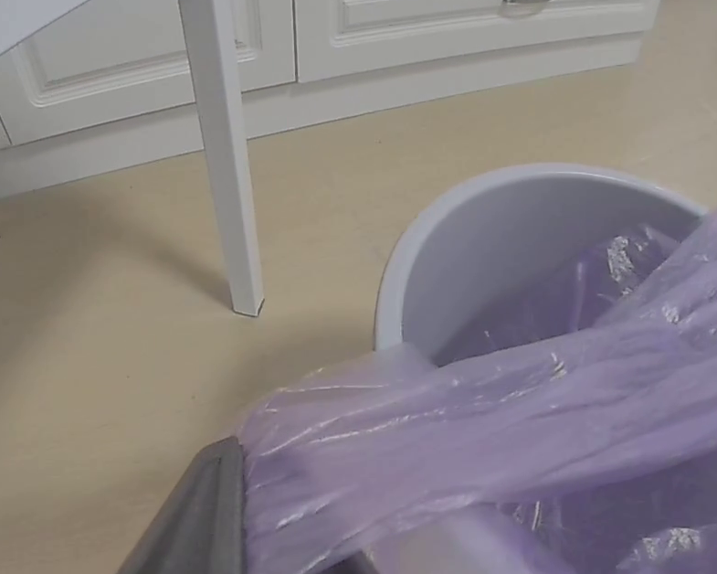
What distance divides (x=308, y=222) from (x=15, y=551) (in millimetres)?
447

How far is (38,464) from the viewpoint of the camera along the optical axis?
13.49 inches

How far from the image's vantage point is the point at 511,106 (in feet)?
2.51

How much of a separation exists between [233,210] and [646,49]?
1134 mm

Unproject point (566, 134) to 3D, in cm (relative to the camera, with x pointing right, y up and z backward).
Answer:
(33.8, 22.7, -72.1)

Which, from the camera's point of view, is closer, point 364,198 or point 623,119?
point 364,198

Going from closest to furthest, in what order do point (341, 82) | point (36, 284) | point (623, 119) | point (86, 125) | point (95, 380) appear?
point (95, 380) → point (36, 284) → point (86, 125) → point (341, 82) → point (623, 119)

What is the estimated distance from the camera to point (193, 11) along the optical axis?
0.771ft

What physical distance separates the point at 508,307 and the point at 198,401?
10.58 inches

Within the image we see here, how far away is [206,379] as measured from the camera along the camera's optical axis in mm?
419

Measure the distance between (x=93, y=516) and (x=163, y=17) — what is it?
1.727 ft

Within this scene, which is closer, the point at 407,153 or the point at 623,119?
the point at 407,153

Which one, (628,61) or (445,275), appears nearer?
(445,275)

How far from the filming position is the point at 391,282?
0.20 metres

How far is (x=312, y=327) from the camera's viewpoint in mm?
469

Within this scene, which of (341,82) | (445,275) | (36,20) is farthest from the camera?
(341,82)

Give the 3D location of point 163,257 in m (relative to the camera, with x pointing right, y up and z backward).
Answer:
(-0.218, 0.030, -0.505)

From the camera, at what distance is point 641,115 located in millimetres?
783

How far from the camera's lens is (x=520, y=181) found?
0.829 feet

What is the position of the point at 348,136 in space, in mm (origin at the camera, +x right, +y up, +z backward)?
(-10, 220, -681)

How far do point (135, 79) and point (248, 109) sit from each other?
0.555 feet

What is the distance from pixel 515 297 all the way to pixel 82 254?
46.4 cm

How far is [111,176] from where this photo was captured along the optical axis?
0.59 m
